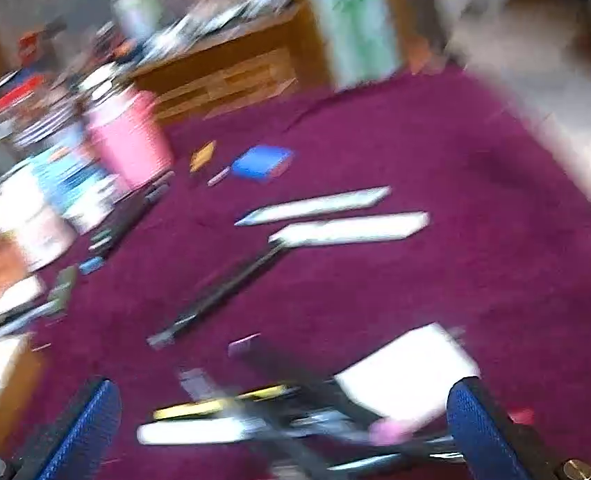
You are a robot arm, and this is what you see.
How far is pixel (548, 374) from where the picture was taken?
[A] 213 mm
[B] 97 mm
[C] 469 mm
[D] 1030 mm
A
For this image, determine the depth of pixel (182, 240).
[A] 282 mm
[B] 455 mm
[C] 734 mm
B
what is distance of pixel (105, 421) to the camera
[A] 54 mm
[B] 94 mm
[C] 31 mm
B
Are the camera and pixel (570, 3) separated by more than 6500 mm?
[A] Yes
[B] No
B
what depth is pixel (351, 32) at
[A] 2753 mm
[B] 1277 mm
B
